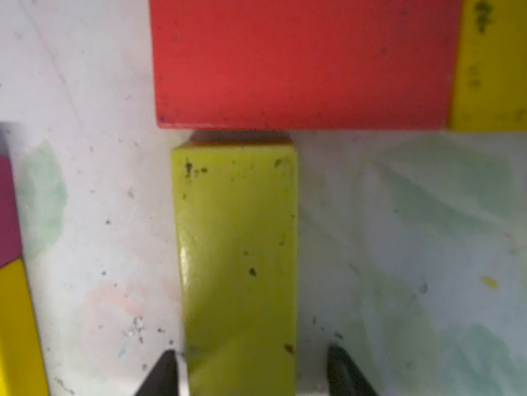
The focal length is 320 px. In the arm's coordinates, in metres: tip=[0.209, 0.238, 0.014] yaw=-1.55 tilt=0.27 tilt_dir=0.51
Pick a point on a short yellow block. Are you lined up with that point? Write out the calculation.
Short yellow block: pixel (235, 185)
Spot straight below the gripper: (243, 359)
Offset right in the image ≈ 0.000 m
Offset up in the image ≈ 0.053 m
Image right, in the arm's axes = (cos(yaw), sin(yaw)) = (cos(-1.55), sin(-1.55)) = (0.021, -1.000)
Image up, in the arm's axes = (-sin(yaw), cos(yaw)) = (1.000, 0.021)
Move = offset right · image right + offset up · image up = 0.000 · (0.021, -1.000) + 0.053 · (1.000, 0.021) = (0.053, 0.001) m
Goal = tip + move = (0.209, 0.238) + (0.053, 0.001) = (0.262, 0.239) m
Length of the move = √(0.053² + 0.001²) = 0.053 m
Lined up (within 0.02 m)? 0.053 ≥ 0.02, so no
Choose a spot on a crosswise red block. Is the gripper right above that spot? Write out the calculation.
Crosswise red block: pixel (315, 46)
Spot straight below the gripper: (243, 359)
Offset right in the image ≈ 0.016 m
Offset up in the image ≈ 0.080 m
Image right, in the arm's axes = (cos(yaw), sin(yaw)) = (cos(-1.55), sin(-1.55)) = (0.021, -1.000)
Image up, in the arm's axes = (-sin(yaw), cos(yaw)) = (1.000, 0.021)
Move = offset right · image right + offset up · image up = 0.016 · (0.021, -1.000) + 0.080 · (1.000, 0.021) = (0.080, -0.014) m
Goal = tip + move = (0.209, 0.238) + (0.080, -0.014) = (0.289, 0.224) m
Length of the move = √(0.080² + (-0.014)²) = 0.081 m
Lined up (within 0.02 m)? 0.081 ≥ 0.02, so no
